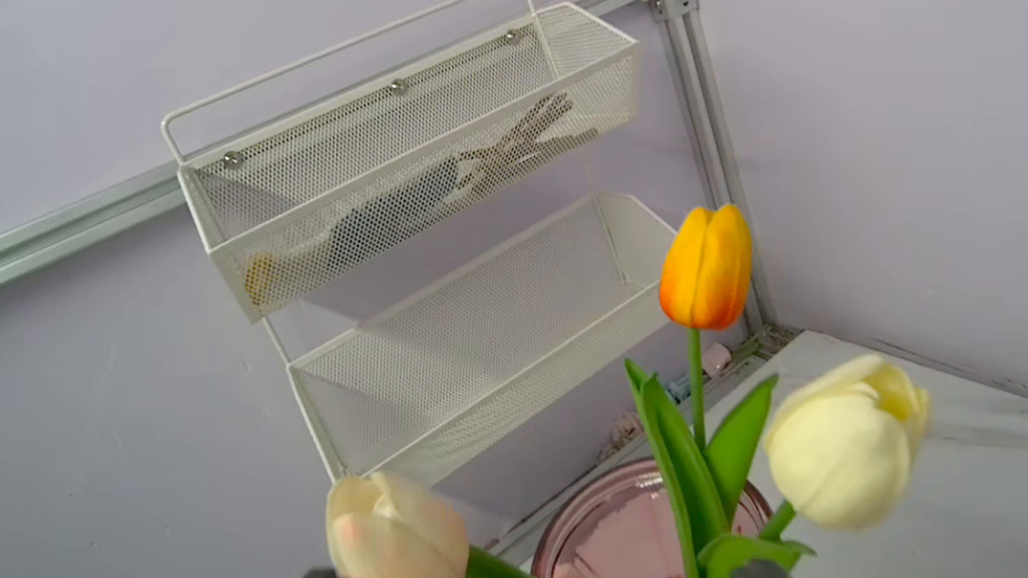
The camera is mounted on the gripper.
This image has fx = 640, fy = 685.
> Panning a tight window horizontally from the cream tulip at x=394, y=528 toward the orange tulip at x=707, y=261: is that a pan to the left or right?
Right
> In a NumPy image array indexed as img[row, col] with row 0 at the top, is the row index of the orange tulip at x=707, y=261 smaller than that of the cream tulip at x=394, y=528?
Yes
